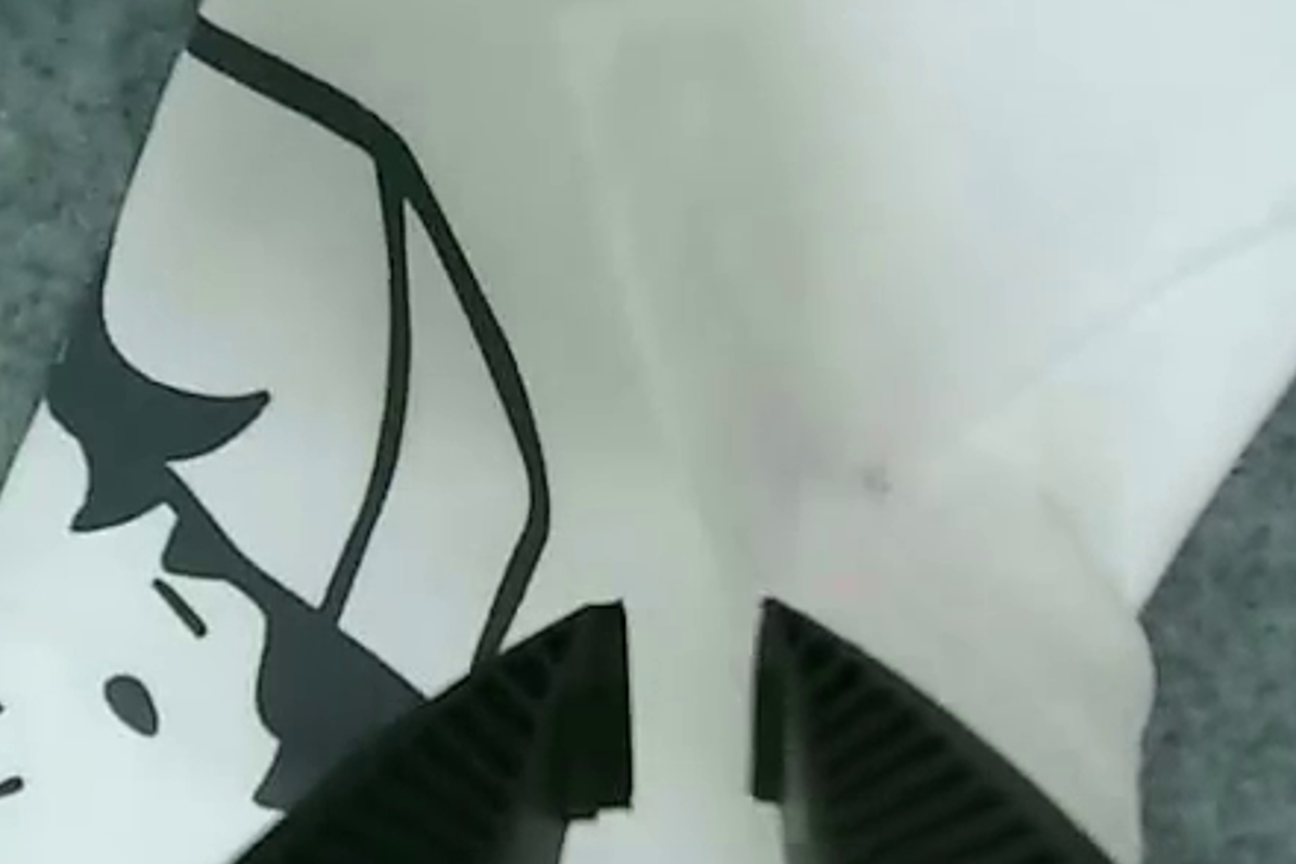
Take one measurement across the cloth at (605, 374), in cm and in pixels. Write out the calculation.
Physical size ≈ 12.9 cm
Edge pixels: (145, 158), (1136, 625)
Size in the image = √((1136 - 145)² + (625 - 158)²) = 1096 px
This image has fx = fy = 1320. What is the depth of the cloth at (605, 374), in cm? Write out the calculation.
Distance from the camera = focal length · physical size / size in the image = 1320 · 12.9 / 1096 = 15.5 cm
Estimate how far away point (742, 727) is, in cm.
16.8
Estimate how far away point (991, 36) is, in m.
0.143
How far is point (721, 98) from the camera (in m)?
0.153
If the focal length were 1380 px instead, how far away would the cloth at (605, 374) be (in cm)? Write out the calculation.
Distance from the camera = focal length · physical size / size in the image = 1380 · 12.9 / 1096 = 16.2 cm
